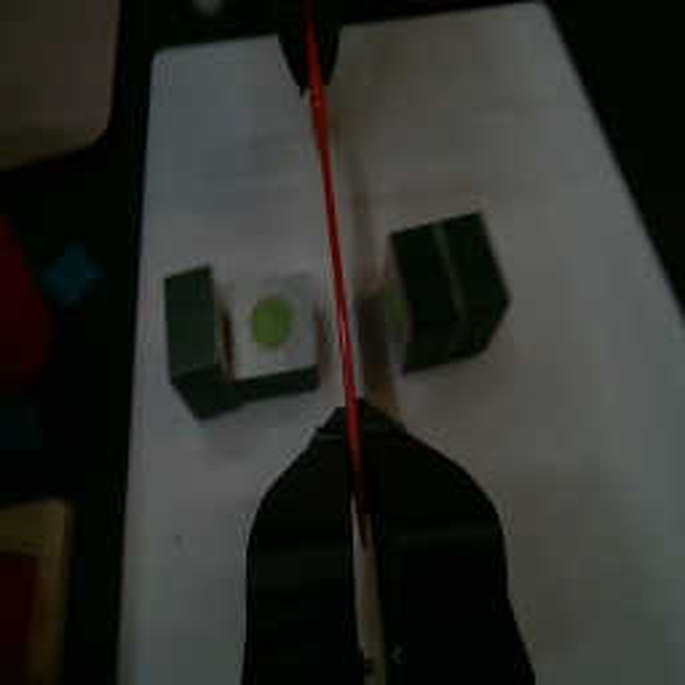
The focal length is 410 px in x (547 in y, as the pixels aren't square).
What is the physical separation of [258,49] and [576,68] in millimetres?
193

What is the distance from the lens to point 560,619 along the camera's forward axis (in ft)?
0.487

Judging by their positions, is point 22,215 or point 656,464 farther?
point 22,215

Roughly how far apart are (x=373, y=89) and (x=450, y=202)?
7.3 cm

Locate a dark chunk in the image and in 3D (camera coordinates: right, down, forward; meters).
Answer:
[450,290], at (0.040, -0.015, 0.154)

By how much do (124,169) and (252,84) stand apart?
8.3cm

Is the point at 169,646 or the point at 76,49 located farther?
the point at 76,49

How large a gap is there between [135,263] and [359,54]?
159 millimetres

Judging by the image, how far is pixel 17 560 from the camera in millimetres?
154

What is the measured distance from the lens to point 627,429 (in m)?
0.171

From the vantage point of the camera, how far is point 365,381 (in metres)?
0.181

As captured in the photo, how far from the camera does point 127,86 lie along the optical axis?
252 mm

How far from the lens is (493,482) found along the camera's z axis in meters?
0.165

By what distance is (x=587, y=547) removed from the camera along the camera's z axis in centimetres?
15.6

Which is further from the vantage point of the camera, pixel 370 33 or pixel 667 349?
pixel 370 33

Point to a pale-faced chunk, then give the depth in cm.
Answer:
(255, 333), 16.5 cm

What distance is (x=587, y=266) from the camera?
198mm

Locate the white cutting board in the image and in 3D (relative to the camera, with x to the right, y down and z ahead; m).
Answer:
[573,456], at (0.094, 0.035, 0.168)

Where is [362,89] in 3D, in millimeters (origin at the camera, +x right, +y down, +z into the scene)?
(11, -111, 240)

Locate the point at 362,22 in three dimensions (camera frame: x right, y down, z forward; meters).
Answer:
(0.011, -0.152, 0.258)
